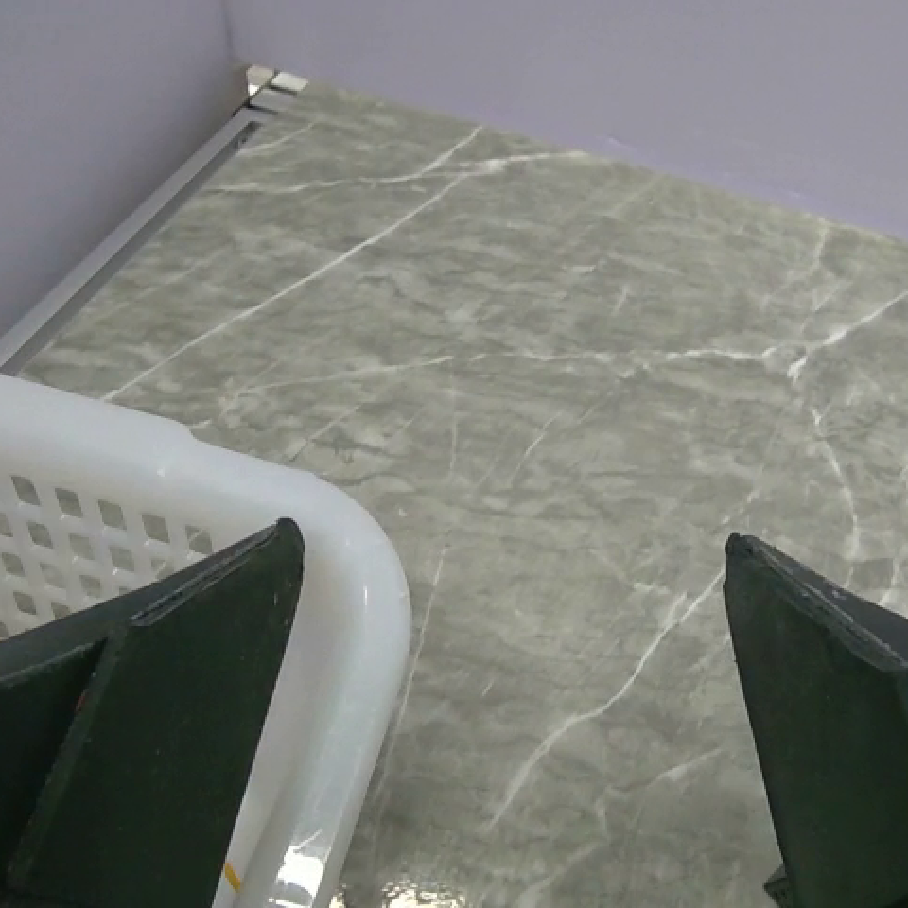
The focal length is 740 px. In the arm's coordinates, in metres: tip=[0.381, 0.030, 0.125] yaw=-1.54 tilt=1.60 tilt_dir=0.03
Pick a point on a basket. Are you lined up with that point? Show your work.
Basket: pixel (364, 587)
Going straight down, the gripper lands at: (462, 746)
Gap right in the image ~ -0.027 m
Gap up in the image ~ -0.009 m (measured parallel to the ground, though from here the point appears above the landing spot)
Image right, in the arm's axes = (cos(yaw), sin(yaw)) = (cos(-1.54), sin(-1.54)) = (0.031, -1.000)
Image up, in the arm's axes = (-sin(yaw), cos(yaw)) = (1.000, 0.031)
Move = gap right * image right + gap up * image up = -0.027 * (0.031, -1.000) + (-0.009) * (1.000, 0.031) = (-0.010, 0.027) m
New position = tip + move = (0.381, 0.030) + (-0.010, 0.027) = (0.371, 0.057) m
Length of the move = sqrt((-0.010)**2 + 0.027**2) = 0.029 m
Lined up (within 0.02 m)? 0.029 >= 0.02, so no
